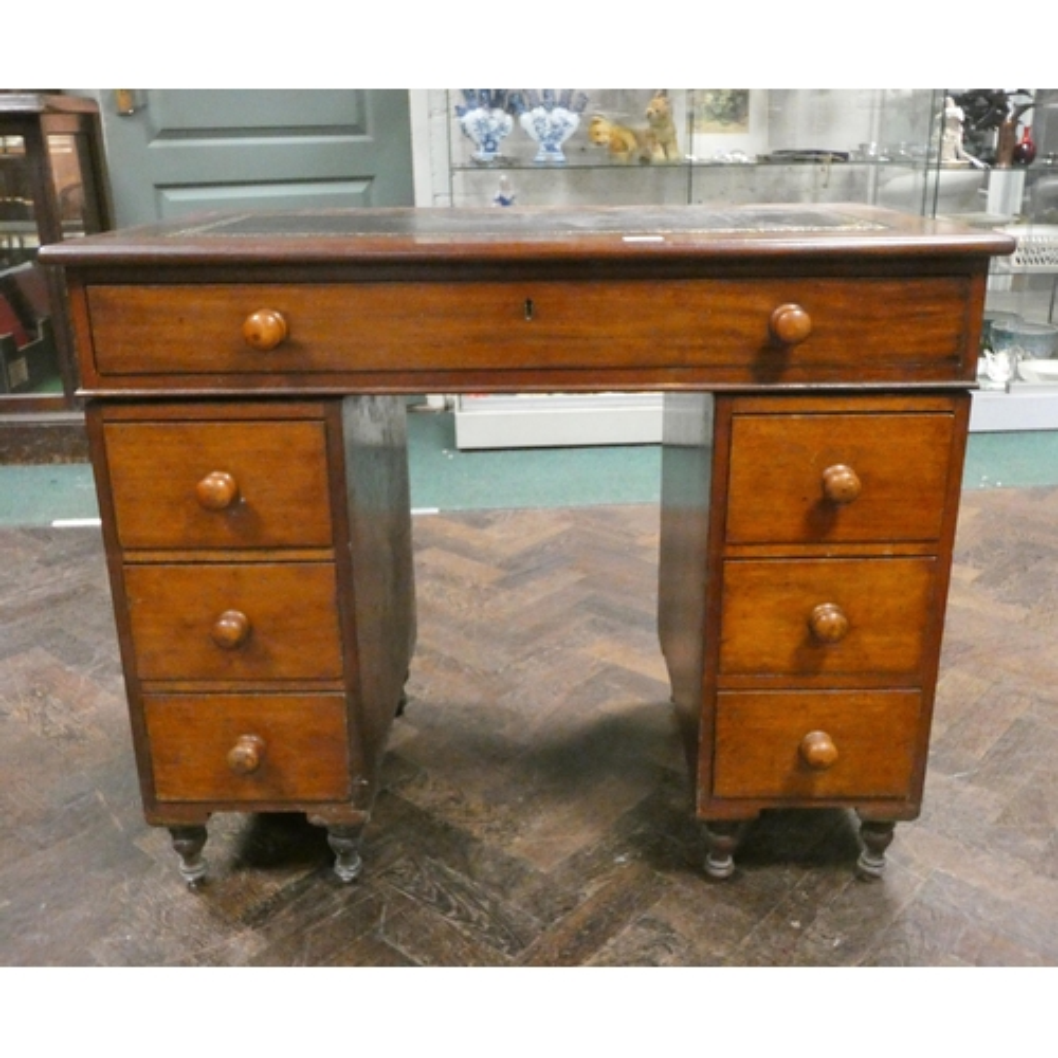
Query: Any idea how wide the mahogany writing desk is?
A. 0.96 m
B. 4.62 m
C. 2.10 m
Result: A
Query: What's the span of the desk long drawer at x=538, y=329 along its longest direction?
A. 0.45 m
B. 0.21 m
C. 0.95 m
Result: C
